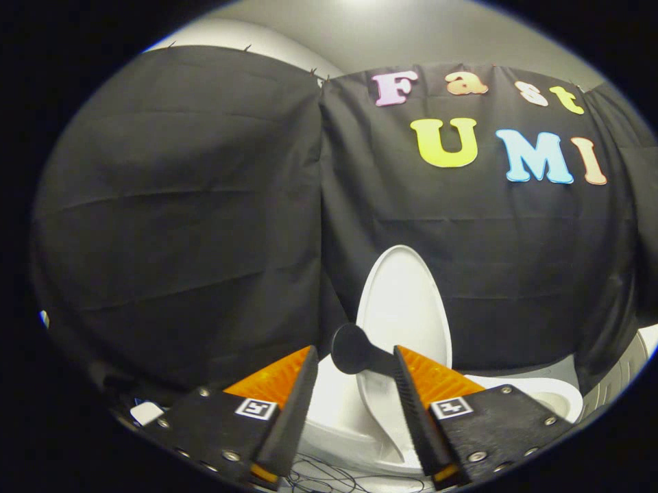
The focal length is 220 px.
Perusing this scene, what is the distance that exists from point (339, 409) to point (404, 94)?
160.6 cm

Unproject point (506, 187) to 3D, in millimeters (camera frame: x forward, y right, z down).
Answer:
(709, 740, -304)

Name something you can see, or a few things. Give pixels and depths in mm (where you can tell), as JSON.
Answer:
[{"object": "black knob", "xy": [349, 350]}, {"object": "white toilet bowl", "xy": [354, 418], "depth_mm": 359}]

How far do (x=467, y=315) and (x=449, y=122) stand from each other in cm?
107.3

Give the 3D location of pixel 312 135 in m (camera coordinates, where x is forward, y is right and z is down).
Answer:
(1.111, -0.114, -0.710)

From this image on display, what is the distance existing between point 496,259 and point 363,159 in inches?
32.59

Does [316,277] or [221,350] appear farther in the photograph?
[316,277]

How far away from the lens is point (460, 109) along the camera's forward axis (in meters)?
0.789

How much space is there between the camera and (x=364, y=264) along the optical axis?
42.35 inches

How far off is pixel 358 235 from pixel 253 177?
1.932 ft

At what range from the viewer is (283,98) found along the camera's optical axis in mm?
975

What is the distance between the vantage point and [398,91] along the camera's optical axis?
38.01 inches

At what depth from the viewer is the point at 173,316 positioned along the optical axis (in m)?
0.605

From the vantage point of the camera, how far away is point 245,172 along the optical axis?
0.849m

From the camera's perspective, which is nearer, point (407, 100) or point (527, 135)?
point (527, 135)

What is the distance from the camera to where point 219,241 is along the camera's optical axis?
2.518 feet

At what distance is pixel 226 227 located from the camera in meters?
0.790
